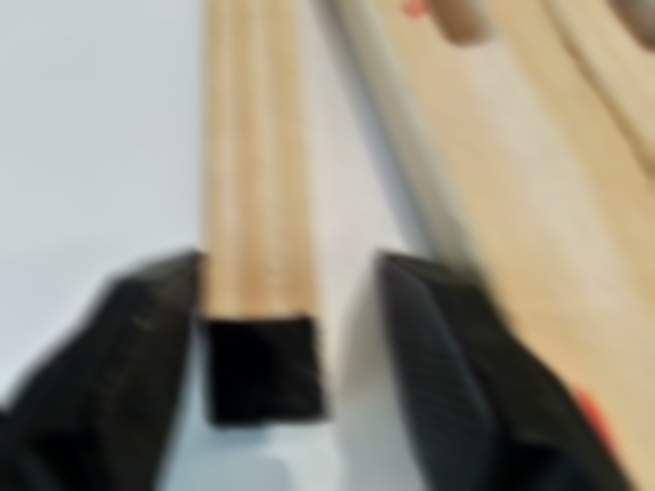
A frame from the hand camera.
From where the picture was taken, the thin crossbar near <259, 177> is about 102 mm away.
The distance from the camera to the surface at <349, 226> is 108 mm.
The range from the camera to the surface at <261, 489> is 85 mm.
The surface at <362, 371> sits 96 mm from the camera.
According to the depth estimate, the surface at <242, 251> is 96 mm from the camera.
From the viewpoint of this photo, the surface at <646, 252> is 89 mm away.
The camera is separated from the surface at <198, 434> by 88 mm.
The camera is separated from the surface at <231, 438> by 88 mm.
